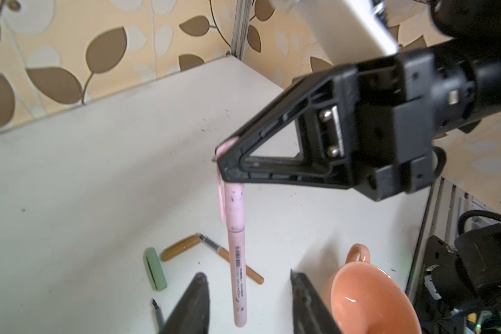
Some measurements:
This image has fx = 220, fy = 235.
What's the horizontal offset of the pale pink pen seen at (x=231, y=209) from the tool tip in this view (inches)?
=> left 0.5 in
Determine the axial distance between the fingertips and the pale pink pen. (in inches)
=> around 2.1 in
